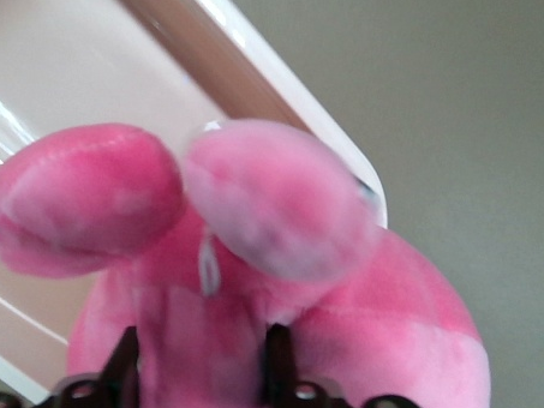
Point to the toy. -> (x=251, y=245)
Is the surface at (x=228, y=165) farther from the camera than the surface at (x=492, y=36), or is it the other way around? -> the surface at (x=492, y=36)
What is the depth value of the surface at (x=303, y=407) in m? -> 0.113 m
